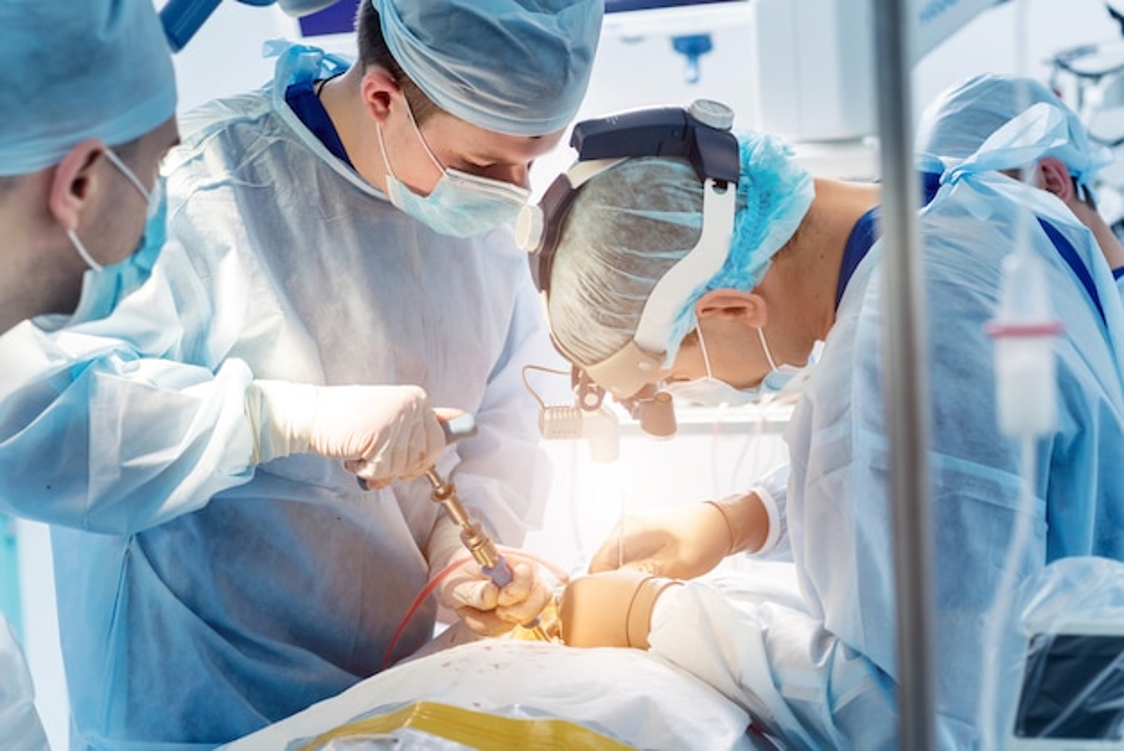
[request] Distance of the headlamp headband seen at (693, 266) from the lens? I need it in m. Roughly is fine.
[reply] 1.50
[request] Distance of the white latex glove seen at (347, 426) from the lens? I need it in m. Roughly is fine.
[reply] 1.55
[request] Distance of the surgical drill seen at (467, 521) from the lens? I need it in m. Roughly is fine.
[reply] 1.67
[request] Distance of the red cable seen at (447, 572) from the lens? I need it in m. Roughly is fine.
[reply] 1.74
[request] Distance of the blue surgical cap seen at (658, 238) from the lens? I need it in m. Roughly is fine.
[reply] 1.50
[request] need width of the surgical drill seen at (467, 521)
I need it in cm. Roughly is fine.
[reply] 10
